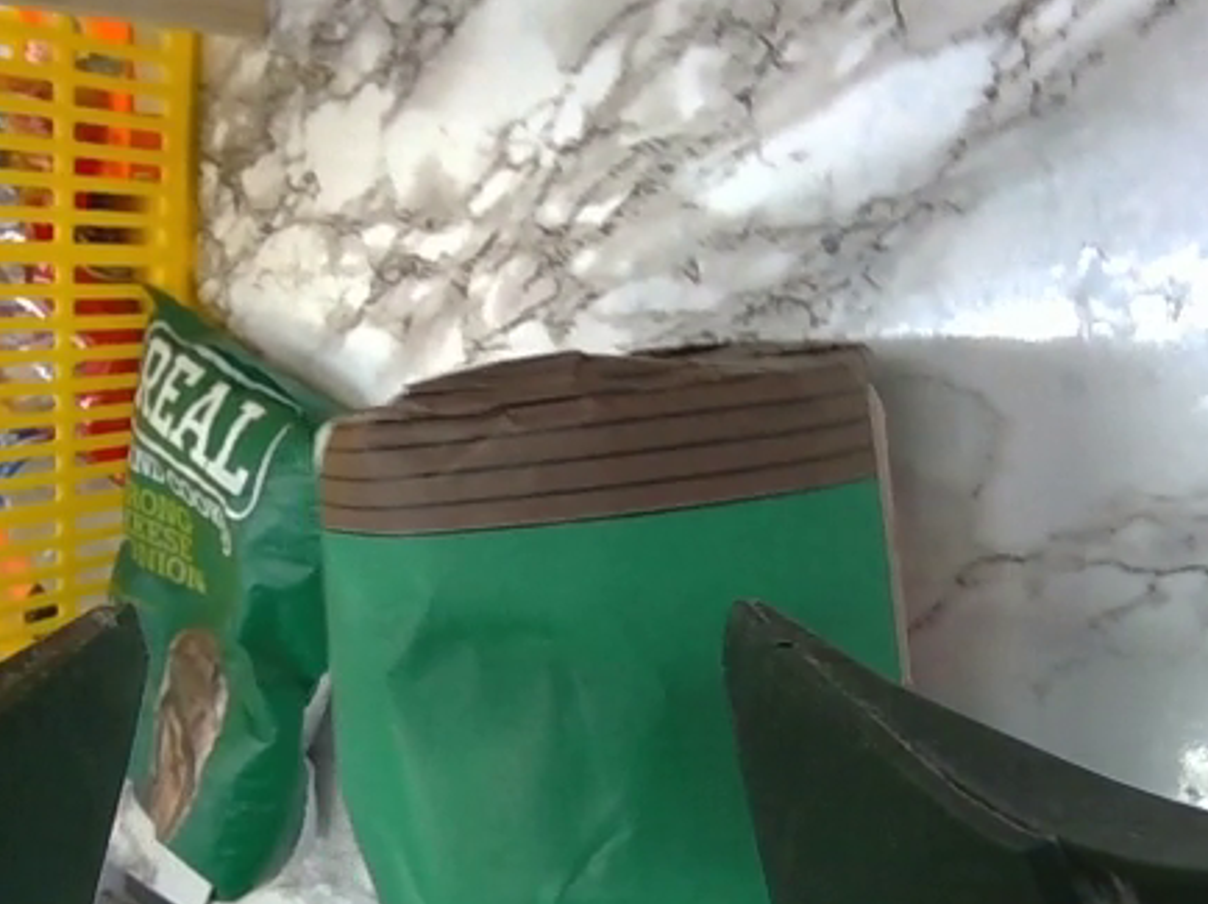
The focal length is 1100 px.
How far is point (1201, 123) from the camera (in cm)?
18.3
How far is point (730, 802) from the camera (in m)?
0.17
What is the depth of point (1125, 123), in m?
0.19
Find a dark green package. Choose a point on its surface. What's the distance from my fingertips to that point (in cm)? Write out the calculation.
Where the fingertips would meet: pixel (427, 634), depth ≈ 14.9 cm
Dark green package: pixel (221, 560), depth ≈ 43.3 cm
Ahead = object depth - fingertip depth = 43.3 - 14.9 = 28.4 cm
Right of the fingertips ≈ -9.3 cm
Down from the fingertips ≈ 0.8 cm
Distance = sqrt(ahead^2 + right^2 + down^2) = sqrt(28.4^2 + (-9.3)^2 + 0.8^2) = 29.9 cm
